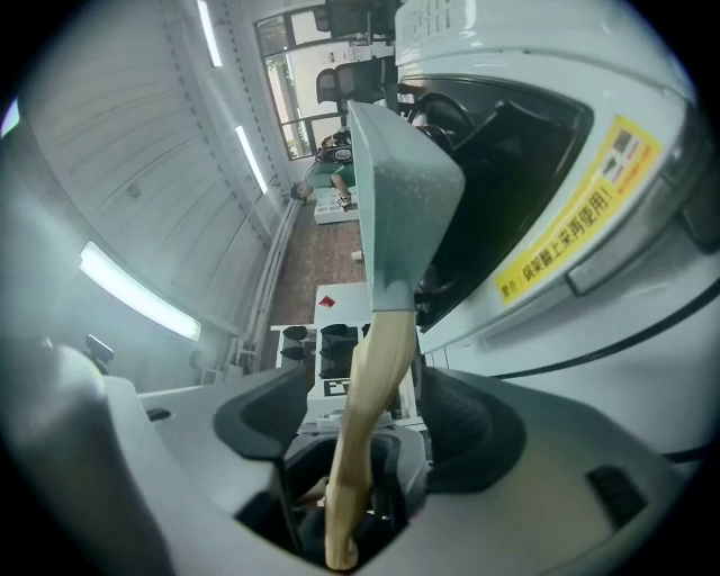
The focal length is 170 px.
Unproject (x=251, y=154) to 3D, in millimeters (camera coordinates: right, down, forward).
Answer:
(-1616, -1930, 1883)

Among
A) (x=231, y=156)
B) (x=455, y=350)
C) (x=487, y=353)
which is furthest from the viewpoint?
(x=231, y=156)

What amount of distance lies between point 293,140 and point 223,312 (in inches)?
147.34

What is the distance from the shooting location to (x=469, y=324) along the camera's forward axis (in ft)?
0.309

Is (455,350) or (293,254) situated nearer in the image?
(455,350)

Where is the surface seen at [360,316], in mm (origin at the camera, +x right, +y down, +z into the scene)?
(-5, 329, 1758)

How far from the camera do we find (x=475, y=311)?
0.088 metres

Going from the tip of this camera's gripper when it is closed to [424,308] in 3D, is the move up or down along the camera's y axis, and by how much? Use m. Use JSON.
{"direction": "up", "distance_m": 0.028}

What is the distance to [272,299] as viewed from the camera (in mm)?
2588

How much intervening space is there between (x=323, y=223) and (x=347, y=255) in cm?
104.6

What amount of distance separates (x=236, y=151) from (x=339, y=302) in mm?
2841

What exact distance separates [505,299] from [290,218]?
3.939m

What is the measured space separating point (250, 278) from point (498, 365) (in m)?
3.010

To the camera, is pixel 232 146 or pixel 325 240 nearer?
pixel 232 146

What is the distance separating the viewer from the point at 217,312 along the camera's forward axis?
1.717 meters

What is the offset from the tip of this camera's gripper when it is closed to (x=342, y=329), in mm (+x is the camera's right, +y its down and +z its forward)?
(-173, 373, 1513)

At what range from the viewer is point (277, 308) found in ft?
8.203

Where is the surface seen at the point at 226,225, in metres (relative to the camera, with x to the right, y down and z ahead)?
(-1.893, -0.844, 1.962)

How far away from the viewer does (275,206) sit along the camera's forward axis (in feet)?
10.801

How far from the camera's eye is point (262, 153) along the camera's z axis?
270.9 centimetres

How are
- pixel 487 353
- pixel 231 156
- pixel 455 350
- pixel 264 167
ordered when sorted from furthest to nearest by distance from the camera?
pixel 264 167
pixel 231 156
pixel 455 350
pixel 487 353

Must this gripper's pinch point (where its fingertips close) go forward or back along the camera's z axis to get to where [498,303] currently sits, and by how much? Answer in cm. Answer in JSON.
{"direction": "back", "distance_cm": 3.8}

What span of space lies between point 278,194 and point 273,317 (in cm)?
286.2

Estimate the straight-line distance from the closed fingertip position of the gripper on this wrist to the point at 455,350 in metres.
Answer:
0.223

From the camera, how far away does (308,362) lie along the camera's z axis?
1867 mm

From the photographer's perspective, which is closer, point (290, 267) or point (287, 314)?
point (287, 314)

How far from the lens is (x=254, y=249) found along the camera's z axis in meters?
2.641
